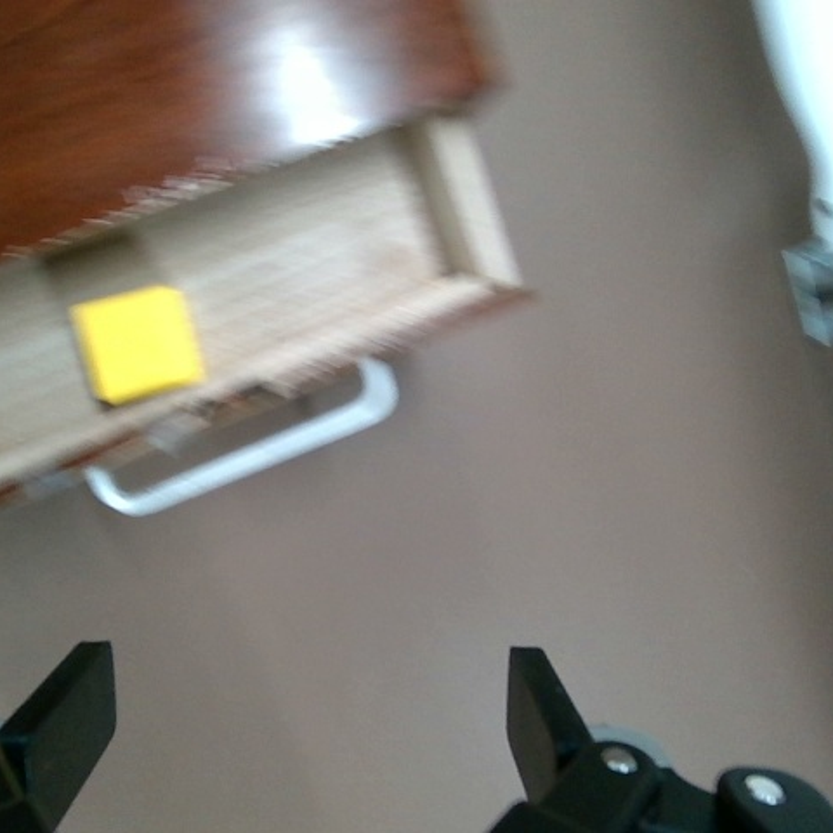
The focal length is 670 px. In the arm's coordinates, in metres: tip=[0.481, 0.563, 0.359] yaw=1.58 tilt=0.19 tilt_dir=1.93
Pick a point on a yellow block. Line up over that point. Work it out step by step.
Yellow block: at (136, 337)
Going straight down, the gripper lands at: (262, 471)
Gap right in the image ~ -0.067 m
Gap up in the image ~ 0.093 m
Image right, in the arm's axes = (cos(yaw), sin(yaw)) = (cos(1.58), sin(1.58)) = (-0.009, 1.000)
Image up, in the arm's axes = (-sin(yaw), cos(yaw)) = (-1.000, -0.009)
Move = gap right * image right + gap up * image up = -0.067 * (-0.009, 1.000) + 0.093 * (-1.000, -0.009) = (-0.092, -0.068) m
Target = tip + move = (0.481, 0.563) + (-0.092, -0.068) = (0.389, 0.495) m
Length of the move = sqrt((-0.092)**2 + (-0.068)**2) = 0.114 m
Lined up before moving (within 0.02 m)? 0.114 >= 0.02, so no
